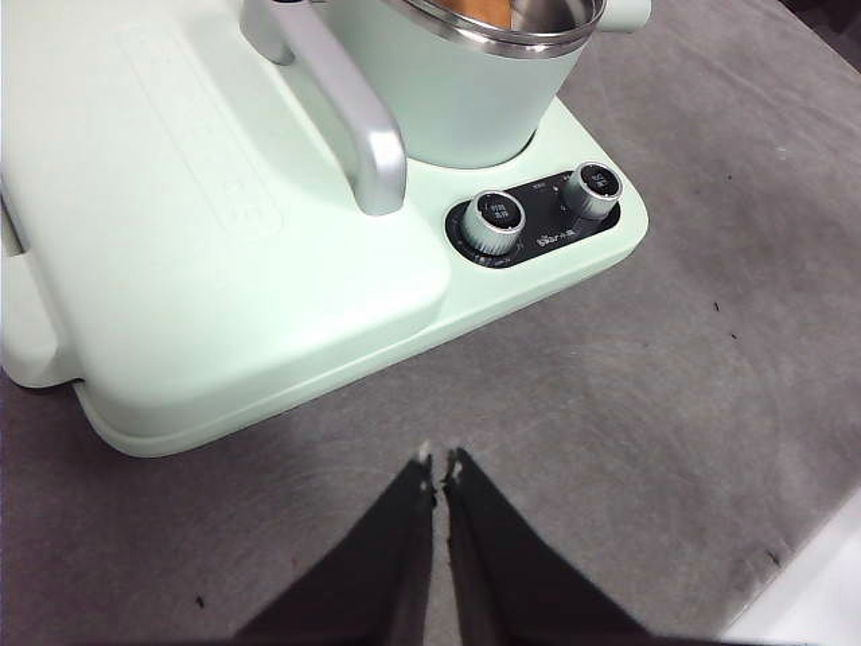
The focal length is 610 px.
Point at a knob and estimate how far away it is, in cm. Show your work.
Pixel: (494, 218)
Endpoints: (478, 251), (507, 194)
Size in pixels = sqrt((507 - 478)^2 + (251 - 194)^2) = 64 px
Physical size ≈ 3.8 cm
Depth = focal length * physical size / size in pixels = 610 * 3.8 / 64 = 36.2 cm
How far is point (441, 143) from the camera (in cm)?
36.0
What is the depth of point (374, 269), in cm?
28.2
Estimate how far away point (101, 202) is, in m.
0.259
